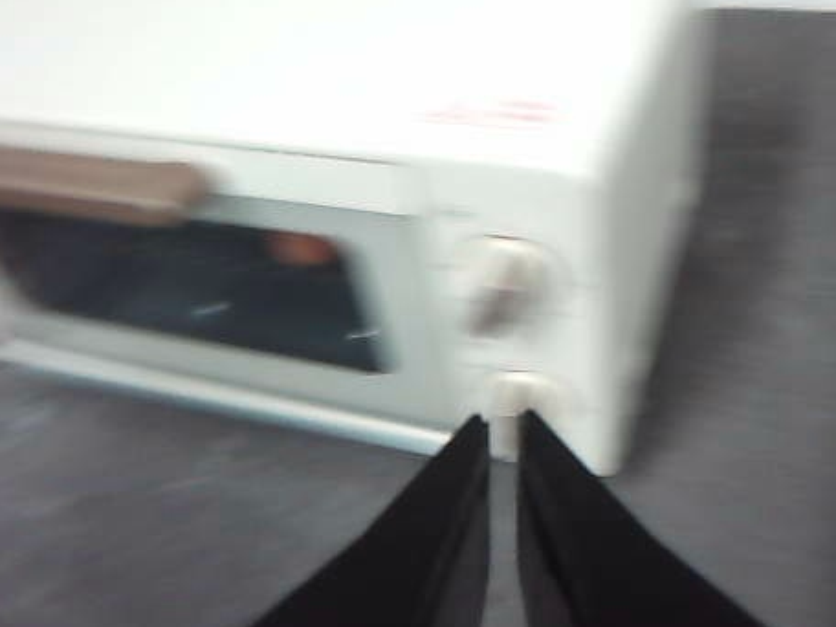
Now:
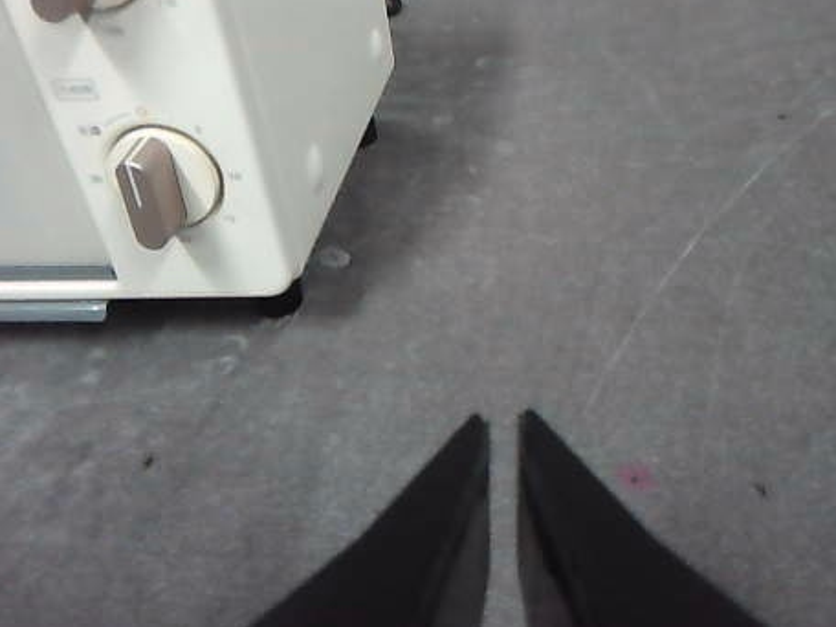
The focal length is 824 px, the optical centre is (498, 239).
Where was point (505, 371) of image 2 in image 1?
[777, 573]
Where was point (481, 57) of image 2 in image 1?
[765, 149]
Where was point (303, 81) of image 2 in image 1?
[637, 299]
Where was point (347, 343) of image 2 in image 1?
[642, 506]
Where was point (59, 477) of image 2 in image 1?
hidden
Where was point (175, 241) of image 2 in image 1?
hidden
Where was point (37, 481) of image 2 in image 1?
hidden
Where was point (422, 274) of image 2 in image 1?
[706, 438]
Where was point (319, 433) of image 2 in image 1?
hidden
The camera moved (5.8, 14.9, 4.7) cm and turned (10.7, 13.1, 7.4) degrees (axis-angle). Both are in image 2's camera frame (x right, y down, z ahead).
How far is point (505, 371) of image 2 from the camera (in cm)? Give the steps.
Same point in image 1: (777, 573)
Lens distortion: small
With the camera's turn undone = (777, 573) rotated by (-10.7, -13.1, -7.4) degrees = (646, 713)
Shift in y = 713 - 371 = 342 px
Pixels from centre = 713 - 239 = 474 px
Depth = (focal length * move down - pixels from centre * move ahead) / shift = (824 * 14.9 - 474 * 4.7) / 342 = (12277.6 - 2227.8) / 342 = 10049.8 / 342 = 29.4 cm
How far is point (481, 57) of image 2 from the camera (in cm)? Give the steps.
Same point in image 1: (765, 149)
Lens distortion: small
With the camera's turn undone = (765, 149) rotated by (-10.7, -13.1, -7.4) degrees = (564, 284)
Shift in y = 284 - 57 = 227 px
Pixels from centre = 284 - 239 = 45 px
Depth = (focal length * move down - pixels from centre * move ahead) / shift = (824 * 14.9 - 45 * 4.7) / 227 = (12277.6 - 211.5) / 227 = 12066.1 / 227 = 53.2 cm
